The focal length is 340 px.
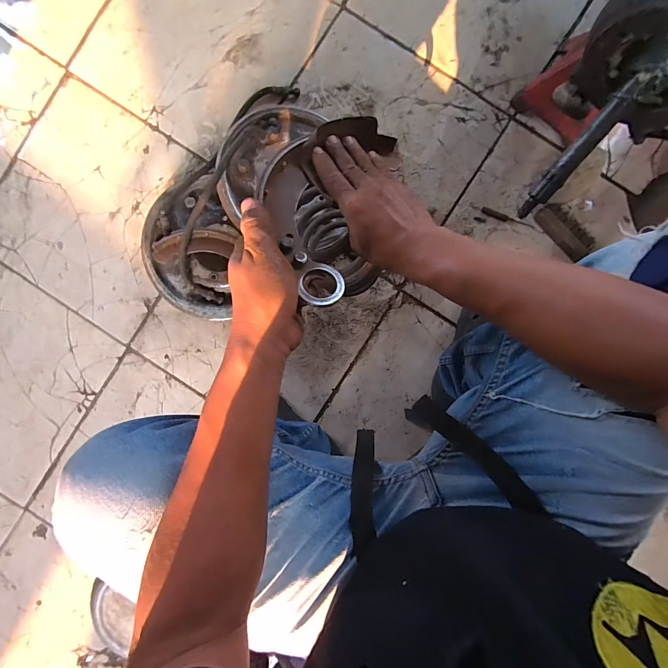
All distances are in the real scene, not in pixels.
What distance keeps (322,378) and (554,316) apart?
49.8 centimetres

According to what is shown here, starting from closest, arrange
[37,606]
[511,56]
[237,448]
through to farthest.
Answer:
[237,448] < [511,56] < [37,606]

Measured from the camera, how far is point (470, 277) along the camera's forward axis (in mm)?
285

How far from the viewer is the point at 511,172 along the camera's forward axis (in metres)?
0.68

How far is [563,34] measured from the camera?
658 millimetres

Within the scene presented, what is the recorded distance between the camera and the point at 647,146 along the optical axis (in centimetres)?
66.0

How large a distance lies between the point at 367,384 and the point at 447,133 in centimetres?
52.7

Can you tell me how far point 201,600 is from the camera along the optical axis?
23.6 cm

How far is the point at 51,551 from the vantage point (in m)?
0.74

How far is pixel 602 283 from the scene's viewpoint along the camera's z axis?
0.24 meters

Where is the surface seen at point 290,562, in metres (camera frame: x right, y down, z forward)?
(-0.041, 0.217, 0.323)

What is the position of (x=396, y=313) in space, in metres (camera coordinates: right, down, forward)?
(0.129, -0.043, 0.697)

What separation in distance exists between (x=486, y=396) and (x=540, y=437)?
0.06 metres

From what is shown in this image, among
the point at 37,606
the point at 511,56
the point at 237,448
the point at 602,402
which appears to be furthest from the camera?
the point at 37,606

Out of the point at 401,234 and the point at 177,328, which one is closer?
the point at 401,234

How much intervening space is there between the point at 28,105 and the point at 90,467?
817 mm

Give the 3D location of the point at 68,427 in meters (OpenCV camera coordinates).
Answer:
(-0.560, 0.198, 0.716)

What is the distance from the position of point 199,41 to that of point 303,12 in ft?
0.69

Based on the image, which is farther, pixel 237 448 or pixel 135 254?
pixel 135 254

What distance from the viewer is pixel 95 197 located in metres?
0.69

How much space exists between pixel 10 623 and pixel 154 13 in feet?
4.27

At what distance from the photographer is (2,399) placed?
715 mm

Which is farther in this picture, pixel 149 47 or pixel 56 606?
pixel 56 606
